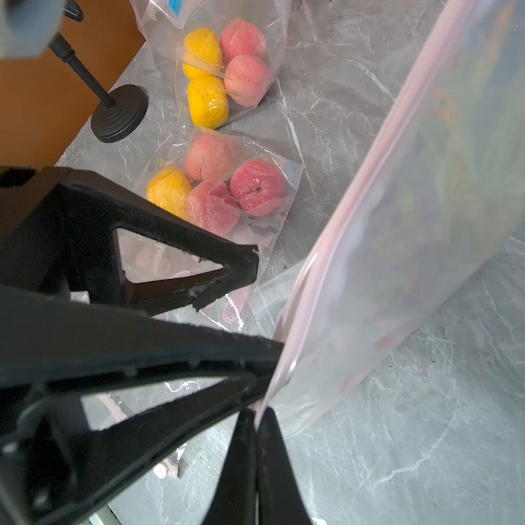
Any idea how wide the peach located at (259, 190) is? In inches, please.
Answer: Somewhere near 2.2 inches.
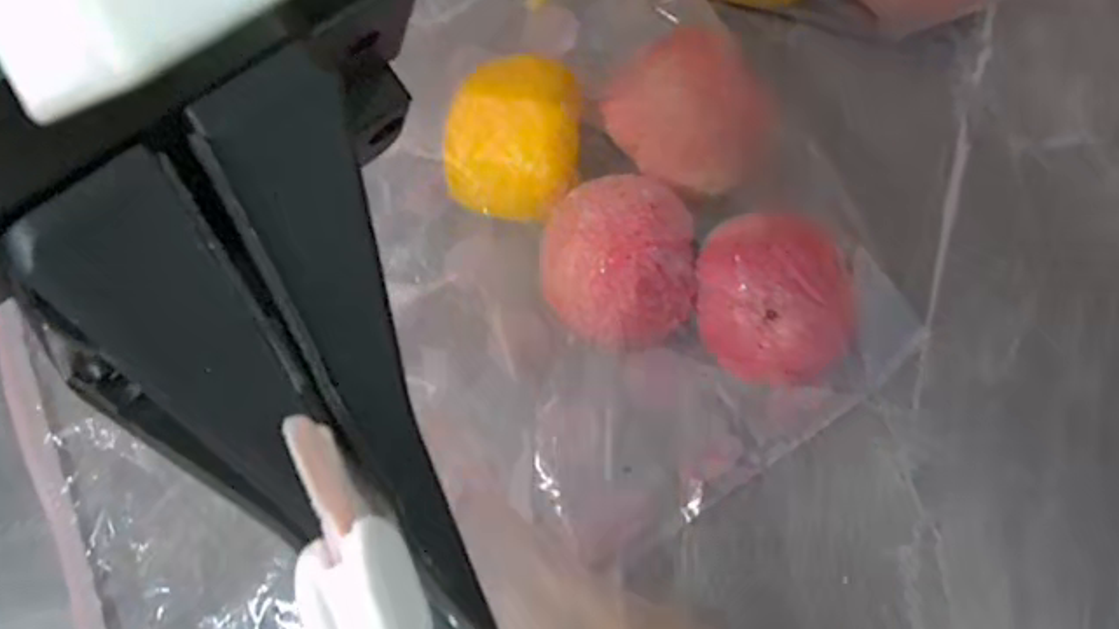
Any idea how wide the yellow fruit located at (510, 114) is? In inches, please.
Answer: Somewhere near 2.2 inches.
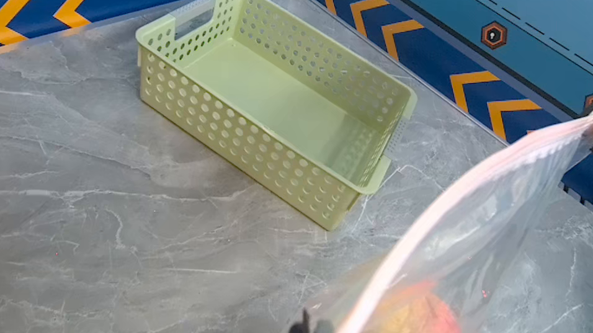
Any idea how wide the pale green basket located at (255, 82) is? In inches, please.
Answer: Somewhere near 11.8 inches.
